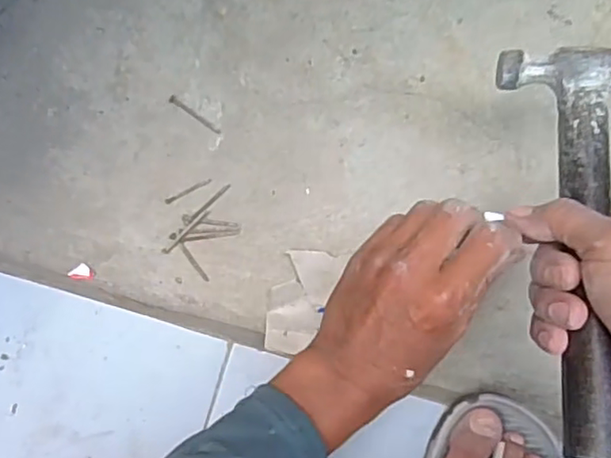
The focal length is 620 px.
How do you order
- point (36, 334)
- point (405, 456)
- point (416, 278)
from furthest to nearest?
point (405, 456) → point (36, 334) → point (416, 278)

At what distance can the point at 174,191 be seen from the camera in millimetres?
512

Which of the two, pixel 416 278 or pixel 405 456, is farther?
pixel 405 456

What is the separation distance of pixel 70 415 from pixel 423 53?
416 millimetres

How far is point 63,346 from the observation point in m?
0.479

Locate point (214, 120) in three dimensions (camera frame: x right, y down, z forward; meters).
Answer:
(-0.077, -0.090, 0.508)

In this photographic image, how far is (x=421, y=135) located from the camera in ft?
1.742

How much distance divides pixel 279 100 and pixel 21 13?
8.82 inches

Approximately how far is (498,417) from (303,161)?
0.831 feet

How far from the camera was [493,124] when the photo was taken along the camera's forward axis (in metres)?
0.533

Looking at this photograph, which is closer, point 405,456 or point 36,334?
point 36,334

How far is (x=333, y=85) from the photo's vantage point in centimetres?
51.6

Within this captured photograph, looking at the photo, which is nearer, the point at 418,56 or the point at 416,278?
the point at 416,278

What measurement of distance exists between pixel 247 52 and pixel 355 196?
0.148m

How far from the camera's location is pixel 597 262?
0.333m

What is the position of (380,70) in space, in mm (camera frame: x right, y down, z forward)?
(58, -127, 518)

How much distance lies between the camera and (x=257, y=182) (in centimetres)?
51.7

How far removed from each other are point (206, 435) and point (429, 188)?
0.293 meters

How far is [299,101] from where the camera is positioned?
515mm

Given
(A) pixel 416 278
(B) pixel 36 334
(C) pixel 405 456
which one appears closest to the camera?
(A) pixel 416 278

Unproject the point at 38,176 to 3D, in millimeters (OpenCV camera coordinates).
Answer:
(-227, -45, 498)

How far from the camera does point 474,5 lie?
52.0 cm

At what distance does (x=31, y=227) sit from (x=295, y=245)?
0.228m
